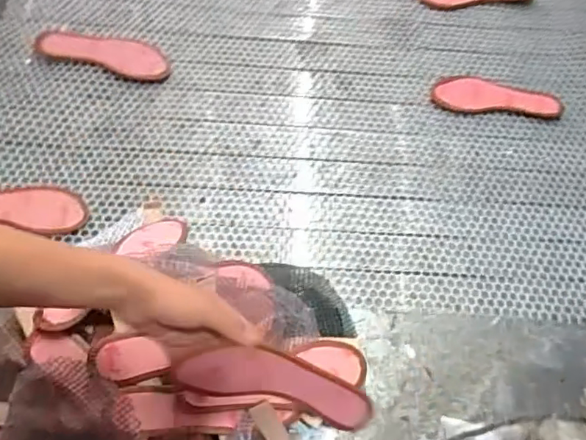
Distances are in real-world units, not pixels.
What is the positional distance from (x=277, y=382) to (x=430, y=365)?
25.1cm

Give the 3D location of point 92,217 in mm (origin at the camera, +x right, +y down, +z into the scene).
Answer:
(-304, -3, 866)

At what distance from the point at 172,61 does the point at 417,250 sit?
0.549 meters

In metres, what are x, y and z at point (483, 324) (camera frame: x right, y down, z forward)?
(0.260, 0.142, 0.746)

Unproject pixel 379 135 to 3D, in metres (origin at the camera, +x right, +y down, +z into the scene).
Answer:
(0.149, -0.143, 0.961)

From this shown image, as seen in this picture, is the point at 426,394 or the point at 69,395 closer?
the point at 69,395

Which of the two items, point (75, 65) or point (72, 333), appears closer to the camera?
point (72, 333)

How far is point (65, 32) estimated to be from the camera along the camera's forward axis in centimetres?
101.7

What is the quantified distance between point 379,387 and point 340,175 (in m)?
0.355

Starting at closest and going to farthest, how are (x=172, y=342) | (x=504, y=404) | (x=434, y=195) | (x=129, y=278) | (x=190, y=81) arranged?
(x=129, y=278) < (x=172, y=342) < (x=504, y=404) < (x=434, y=195) < (x=190, y=81)

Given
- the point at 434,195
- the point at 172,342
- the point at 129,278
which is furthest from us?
the point at 434,195

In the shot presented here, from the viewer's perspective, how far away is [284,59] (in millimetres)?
1034

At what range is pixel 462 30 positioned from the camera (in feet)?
3.513

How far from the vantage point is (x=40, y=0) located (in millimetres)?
1086

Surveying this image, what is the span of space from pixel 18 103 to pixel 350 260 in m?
0.601

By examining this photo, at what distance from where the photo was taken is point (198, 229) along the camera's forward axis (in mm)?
856

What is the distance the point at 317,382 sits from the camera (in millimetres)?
582

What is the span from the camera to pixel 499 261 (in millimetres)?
847

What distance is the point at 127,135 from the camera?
3.093 ft

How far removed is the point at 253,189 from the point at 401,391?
1.272 ft

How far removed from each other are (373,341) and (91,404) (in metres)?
0.354

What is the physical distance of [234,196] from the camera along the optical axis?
894mm

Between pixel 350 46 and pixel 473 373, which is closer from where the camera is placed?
pixel 473 373
